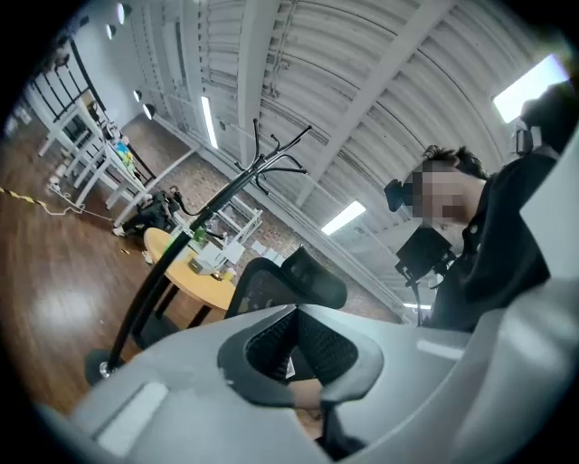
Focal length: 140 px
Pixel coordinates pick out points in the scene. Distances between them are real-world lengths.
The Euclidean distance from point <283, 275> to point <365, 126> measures 1.91 metres.
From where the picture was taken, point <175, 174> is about 2.98 metres away.
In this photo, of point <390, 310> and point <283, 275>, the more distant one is point <390, 310>.
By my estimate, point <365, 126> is 1.29 metres from the camera.
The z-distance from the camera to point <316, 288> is 0.53 metres.
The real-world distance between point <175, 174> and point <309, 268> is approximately 4.61 metres.
